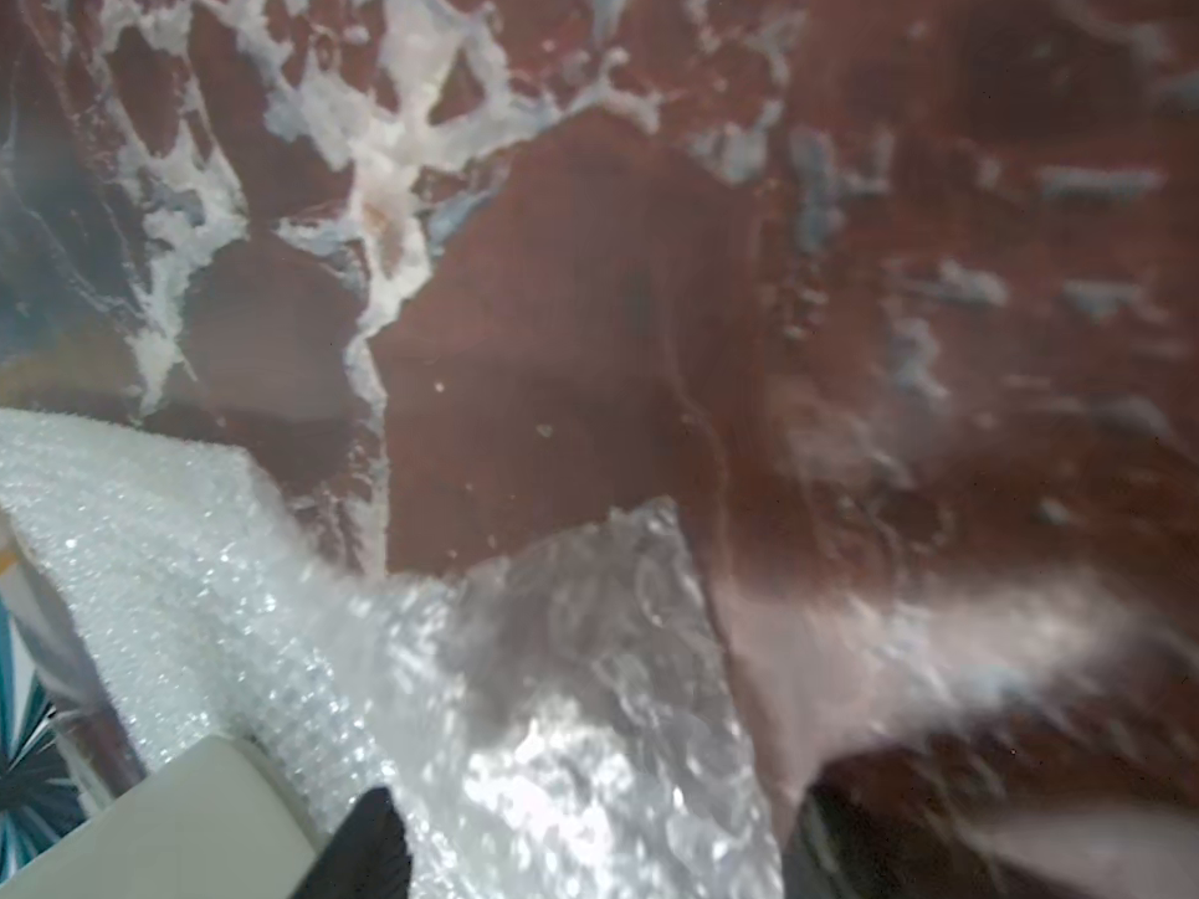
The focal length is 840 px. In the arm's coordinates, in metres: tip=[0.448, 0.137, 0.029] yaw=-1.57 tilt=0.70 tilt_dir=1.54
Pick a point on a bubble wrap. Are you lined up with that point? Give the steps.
Bubble wrap: pixel (583, 781)
Spot straight below the gripper: (681, 735)
Offset right in the image ~ -0.016 m
Offset up in the image ~ -0.020 m
Image right, in the arm's axes = (cos(yaw), sin(yaw)) = (cos(-1.57), sin(-1.57)) = (0.001, -1.000)
Image up, in the arm's axes = (-sin(yaw), cos(yaw)) = (1.000, 0.001)
Move = offset right * image right + offset up * image up = -0.016 * (0.001, -1.000) + (-0.020) * (1.000, 0.001) = (-0.020, 0.016) m
Target = tip + move = (0.448, 0.137) + (-0.020, 0.016) = (0.428, 0.153) m
Length of the move = sqrt((-0.020)**2 + 0.016**2) = 0.026 m
Lined up (within 0.02 m)? 0.026 >= 0.02, so no
